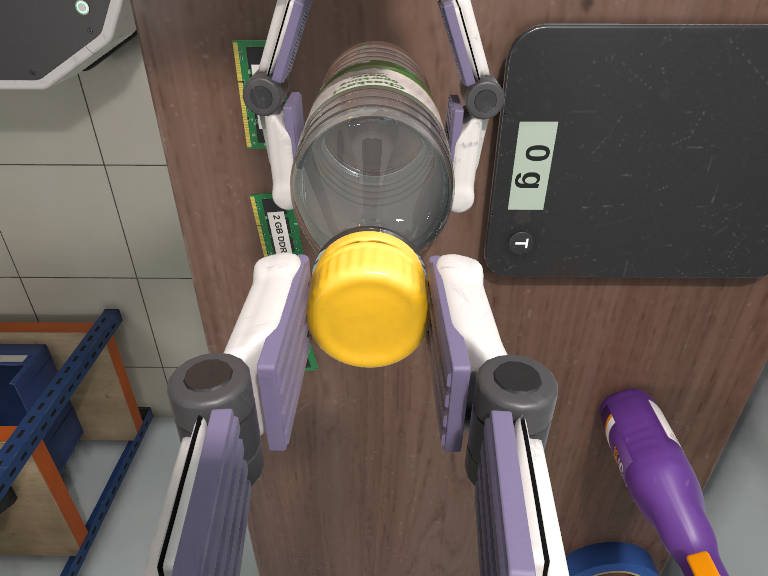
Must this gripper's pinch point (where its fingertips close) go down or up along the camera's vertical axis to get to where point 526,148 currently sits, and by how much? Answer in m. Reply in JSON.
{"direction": "up", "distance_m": 0.099}

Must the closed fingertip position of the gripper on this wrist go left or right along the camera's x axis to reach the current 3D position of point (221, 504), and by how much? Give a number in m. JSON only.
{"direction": "left", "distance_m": 0.020}

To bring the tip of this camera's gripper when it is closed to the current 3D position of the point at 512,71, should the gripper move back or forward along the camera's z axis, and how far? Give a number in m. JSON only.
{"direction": "forward", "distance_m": 0.194}

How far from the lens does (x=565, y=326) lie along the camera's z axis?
1.495 feet

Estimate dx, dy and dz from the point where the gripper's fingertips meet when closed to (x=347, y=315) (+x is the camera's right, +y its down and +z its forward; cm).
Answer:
(-0.5, -0.3, -0.1)

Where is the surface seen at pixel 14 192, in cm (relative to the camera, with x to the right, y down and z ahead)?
(-85.6, -22.1, 128.4)

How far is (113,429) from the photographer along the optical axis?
1.572 m

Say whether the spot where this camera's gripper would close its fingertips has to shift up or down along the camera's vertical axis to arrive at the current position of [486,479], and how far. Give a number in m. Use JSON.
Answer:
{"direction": "down", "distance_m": 0.023}

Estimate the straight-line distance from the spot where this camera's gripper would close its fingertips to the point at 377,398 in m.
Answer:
0.378

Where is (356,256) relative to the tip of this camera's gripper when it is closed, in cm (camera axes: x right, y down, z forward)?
(-0.3, -1.7, -0.3)

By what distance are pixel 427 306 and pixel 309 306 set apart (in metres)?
0.029

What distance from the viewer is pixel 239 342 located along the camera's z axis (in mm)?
111

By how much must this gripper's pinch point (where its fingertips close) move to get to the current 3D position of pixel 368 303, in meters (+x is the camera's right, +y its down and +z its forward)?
(0.000, -0.006, -0.003)

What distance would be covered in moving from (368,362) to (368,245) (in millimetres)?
30

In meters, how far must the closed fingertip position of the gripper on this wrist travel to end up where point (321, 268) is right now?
0.018

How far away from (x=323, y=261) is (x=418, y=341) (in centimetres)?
3.1

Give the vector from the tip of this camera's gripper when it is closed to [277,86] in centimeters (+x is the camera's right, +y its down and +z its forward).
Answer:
(-3.7, -8.7, 7.7)

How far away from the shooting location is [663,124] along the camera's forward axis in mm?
346

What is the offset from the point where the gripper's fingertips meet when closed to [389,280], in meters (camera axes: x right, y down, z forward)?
(0.005, -0.011, -0.007)

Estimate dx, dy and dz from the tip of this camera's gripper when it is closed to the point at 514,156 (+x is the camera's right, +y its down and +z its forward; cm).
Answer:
(8.8, -9.4, 22.2)
